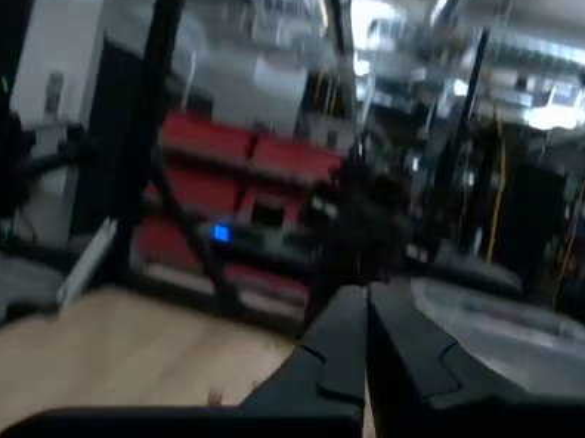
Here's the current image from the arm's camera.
The spot at <142, 19> lies at roughly 4.0 m from the camera.
The scene depth at the spot at <520, 123> is 4.7 m.
Out of the spot at <46, 365> and the spot at <247, 53>, closest to the camera is the spot at <46, 365>.
From the lens, the spot at <383, 121> is about 4.5 m away.
The real-world distance between the spot at <520, 123> and the spot at <383, 121> is approximately 1.4 m.
A string stretched from the spot at <346, 393> to the spot at <46, 365> would measure 0.6 m.
Measured point to point, the spot at <247, 53> and the spot at <439, 394> are 4.6 m apart.
